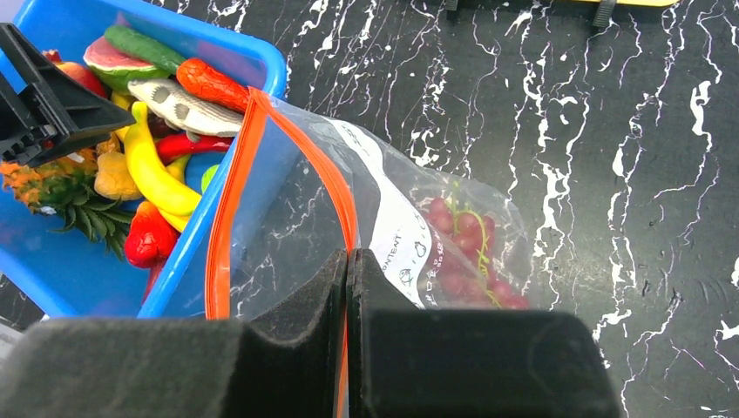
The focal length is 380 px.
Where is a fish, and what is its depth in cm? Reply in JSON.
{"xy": [193, 115], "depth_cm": 40.5}
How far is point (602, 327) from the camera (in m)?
0.322
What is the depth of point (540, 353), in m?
0.032
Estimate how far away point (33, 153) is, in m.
0.331
